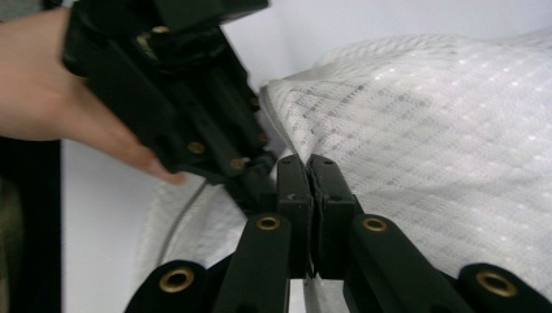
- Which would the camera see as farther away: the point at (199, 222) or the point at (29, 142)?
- The point at (29, 142).
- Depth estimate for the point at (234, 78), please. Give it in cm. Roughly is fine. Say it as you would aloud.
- Fifteen centimetres.
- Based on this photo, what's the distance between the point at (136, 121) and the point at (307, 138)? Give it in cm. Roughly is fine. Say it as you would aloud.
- Eight centimetres.
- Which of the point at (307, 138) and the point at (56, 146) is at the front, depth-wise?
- The point at (307, 138).
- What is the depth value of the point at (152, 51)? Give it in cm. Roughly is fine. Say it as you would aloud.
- Eleven centimetres.
